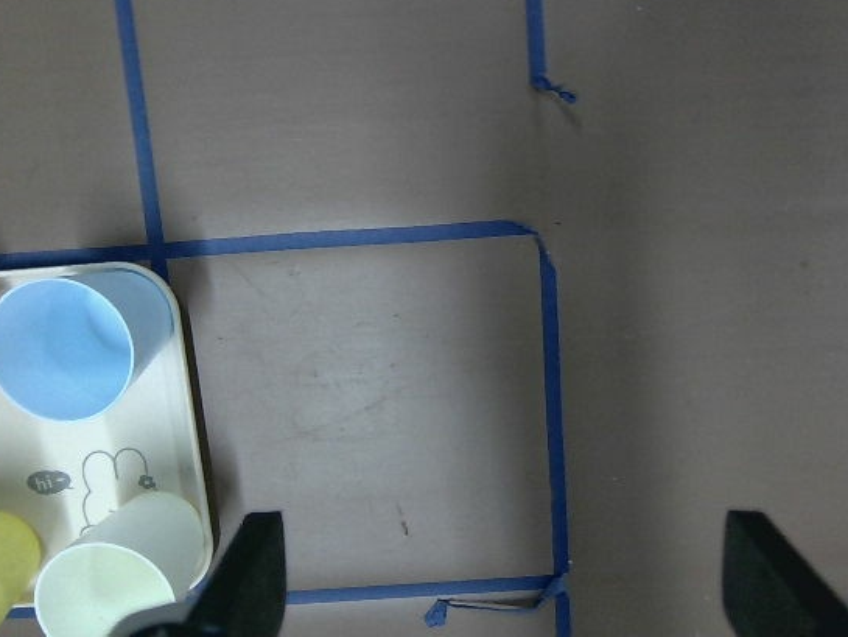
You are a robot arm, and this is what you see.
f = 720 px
Input: Is the cup at (69, 341) still farther away than 0.33 meters along the line the tool tip is pointing? Format: JSON
Output: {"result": false}
Input: In this picture, the cup at (69, 341) is left of the gripper or right? Format: JSON
Output: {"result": "left"}
